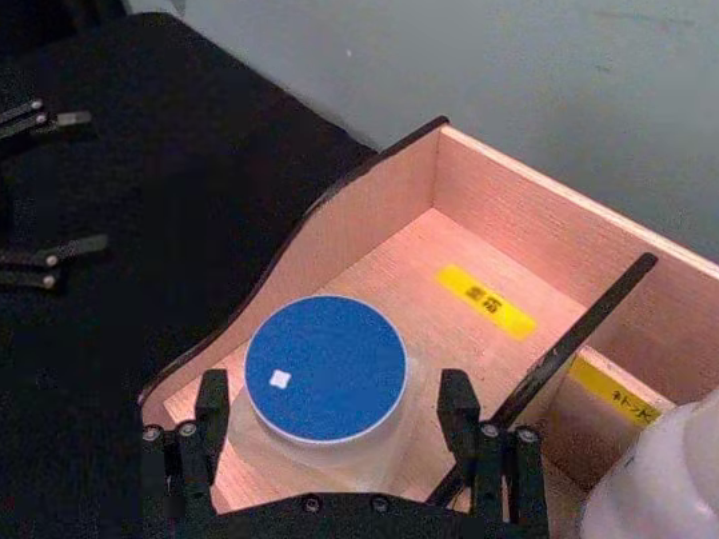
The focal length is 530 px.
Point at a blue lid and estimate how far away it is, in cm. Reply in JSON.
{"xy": [326, 368], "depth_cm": 16.7}
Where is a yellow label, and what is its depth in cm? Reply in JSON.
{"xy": [486, 300], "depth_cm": 24.6}
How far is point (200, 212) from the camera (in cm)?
43.0
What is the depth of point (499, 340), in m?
0.23
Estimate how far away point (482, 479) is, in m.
0.12
